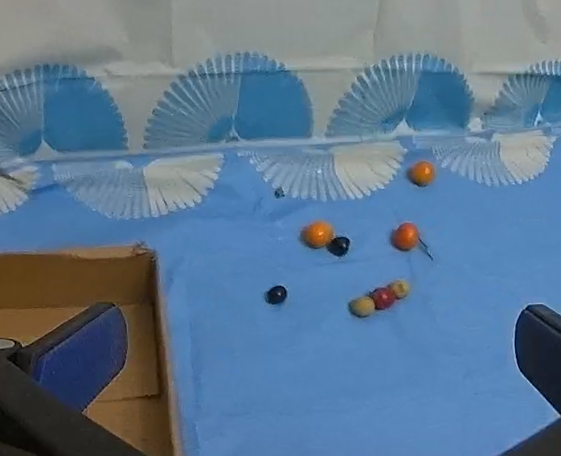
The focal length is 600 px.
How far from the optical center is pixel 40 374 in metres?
0.101

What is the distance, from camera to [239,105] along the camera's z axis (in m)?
0.905

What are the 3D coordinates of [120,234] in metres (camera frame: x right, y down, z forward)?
(-0.225, 0.012, 0.824)

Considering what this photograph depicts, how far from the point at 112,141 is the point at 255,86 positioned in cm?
23.6

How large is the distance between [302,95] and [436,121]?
0.250 m

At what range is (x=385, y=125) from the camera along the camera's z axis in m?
0.986

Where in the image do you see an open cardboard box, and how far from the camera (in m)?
[34,271], 0.648 m

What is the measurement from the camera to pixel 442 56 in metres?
0.930

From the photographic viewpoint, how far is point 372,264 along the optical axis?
816 mm

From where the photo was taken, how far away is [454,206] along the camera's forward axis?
0.899 meters

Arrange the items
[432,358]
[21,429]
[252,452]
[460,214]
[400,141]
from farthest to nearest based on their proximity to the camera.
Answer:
[400,141], [460,214], [432,358], [252,452], [21,429]

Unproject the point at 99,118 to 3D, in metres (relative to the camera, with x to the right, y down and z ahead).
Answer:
(-0.273, -0.158, 0.857)

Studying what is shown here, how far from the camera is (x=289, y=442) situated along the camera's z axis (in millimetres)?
639

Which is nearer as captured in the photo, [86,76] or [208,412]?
[208,412]

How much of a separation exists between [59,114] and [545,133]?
0.844 metres

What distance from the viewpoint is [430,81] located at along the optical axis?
950 millimetres

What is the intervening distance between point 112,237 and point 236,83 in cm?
29.4

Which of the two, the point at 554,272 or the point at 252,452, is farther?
the point at 554,272
